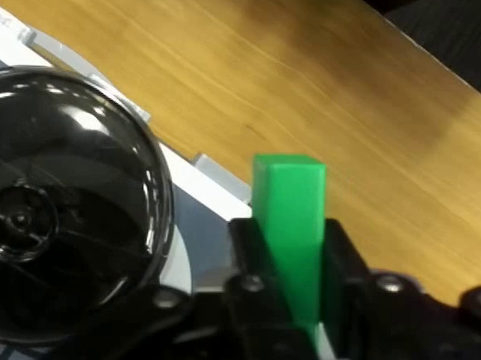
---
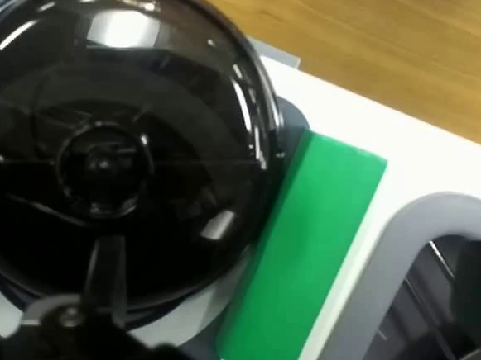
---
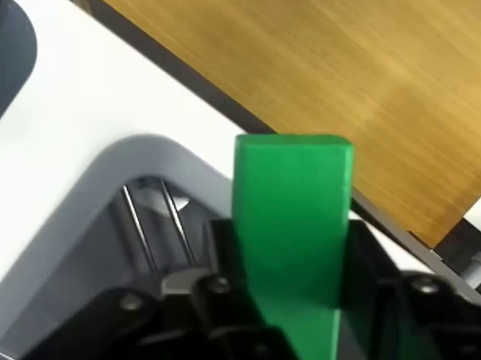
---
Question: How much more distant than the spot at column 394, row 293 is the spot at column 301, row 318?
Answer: 3.0cm, approximately.

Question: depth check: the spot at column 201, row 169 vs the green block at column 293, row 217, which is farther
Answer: Probably the spot at column 201, row 169.

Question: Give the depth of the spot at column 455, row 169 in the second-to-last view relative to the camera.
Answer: It's 23.3cm away.

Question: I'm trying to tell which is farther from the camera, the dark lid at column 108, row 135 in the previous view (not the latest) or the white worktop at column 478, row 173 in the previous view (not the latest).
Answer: The white worktop is further.

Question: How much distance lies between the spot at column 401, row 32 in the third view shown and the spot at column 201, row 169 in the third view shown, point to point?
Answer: Looks like 63.8cm.

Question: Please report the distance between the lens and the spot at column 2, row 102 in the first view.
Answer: 24.0cm, roughly.

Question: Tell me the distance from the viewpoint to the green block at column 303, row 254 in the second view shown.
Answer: About 21.8cm from the camera.

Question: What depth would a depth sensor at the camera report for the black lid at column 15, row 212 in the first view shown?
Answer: It's 24.0cm away.

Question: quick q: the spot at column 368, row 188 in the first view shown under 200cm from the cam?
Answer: Yes.

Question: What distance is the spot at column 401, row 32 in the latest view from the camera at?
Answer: Roughly 80.7cm from the viewpoint.

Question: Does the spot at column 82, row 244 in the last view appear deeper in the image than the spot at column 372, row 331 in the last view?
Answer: Yes.

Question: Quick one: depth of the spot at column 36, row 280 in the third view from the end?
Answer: Looks like 25.0cm.

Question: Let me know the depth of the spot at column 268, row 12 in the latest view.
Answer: 75.0cm or so.

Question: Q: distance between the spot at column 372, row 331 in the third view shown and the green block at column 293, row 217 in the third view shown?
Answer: About 3.5cm.

